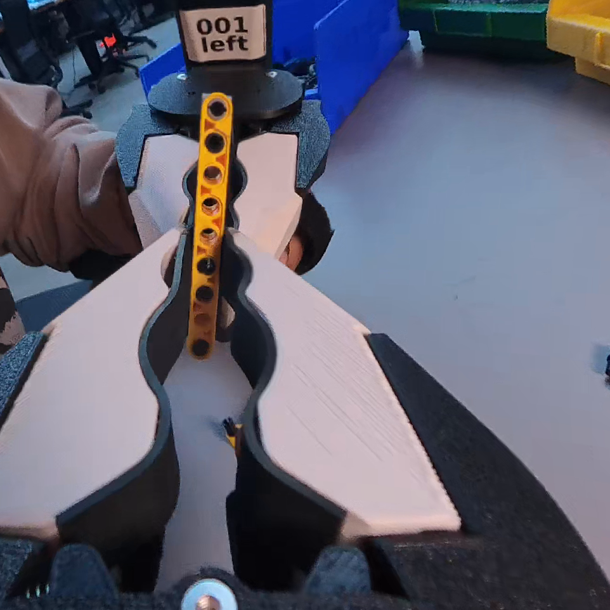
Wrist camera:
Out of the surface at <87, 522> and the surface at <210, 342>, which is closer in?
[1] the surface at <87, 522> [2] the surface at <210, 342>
[1]

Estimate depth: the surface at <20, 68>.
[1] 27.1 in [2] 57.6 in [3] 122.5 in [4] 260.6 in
[3]

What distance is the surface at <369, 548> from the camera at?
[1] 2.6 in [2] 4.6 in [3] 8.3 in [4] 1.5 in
[1]

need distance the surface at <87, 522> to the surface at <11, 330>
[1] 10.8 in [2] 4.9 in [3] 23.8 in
[1]

